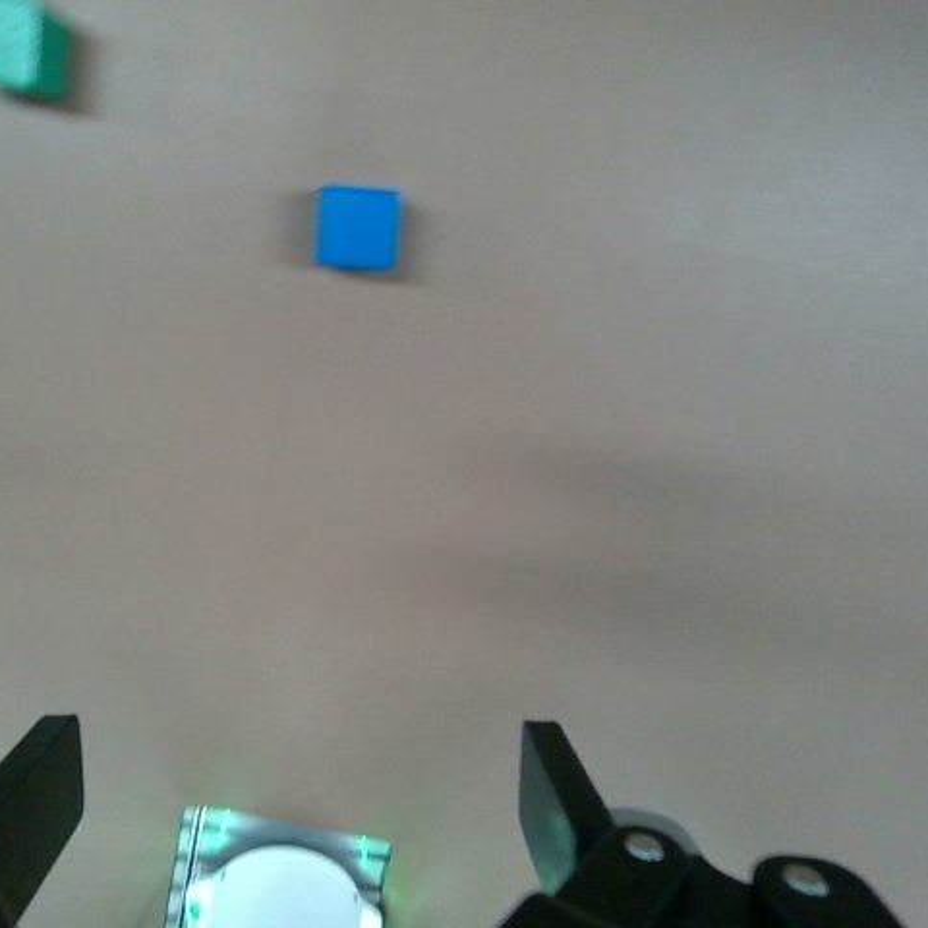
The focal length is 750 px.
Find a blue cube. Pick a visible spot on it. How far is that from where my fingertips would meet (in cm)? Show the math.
Where the fingertips would meet: at (309, 739), depth ≈ 16.4 cm
Blue cube: at (360, 217), depth ≈ 47.1 cm
Ahead = object depth - fingertip depth = 47.1 - 16.4 = 30.7 cm
Right of the fingertips ≈ 1.2 cm
Down from the fingertips ≈ -21.7 cm
Straight-line distance = √(ahead² + right² + down²) = √(30.7² + 1.2² + (-21.7)²) = 37.6 cm
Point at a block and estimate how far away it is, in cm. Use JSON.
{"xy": [8, 43], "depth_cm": 44.4}
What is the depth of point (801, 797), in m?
0.664
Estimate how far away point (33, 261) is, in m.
0.536
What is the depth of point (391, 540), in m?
0.596
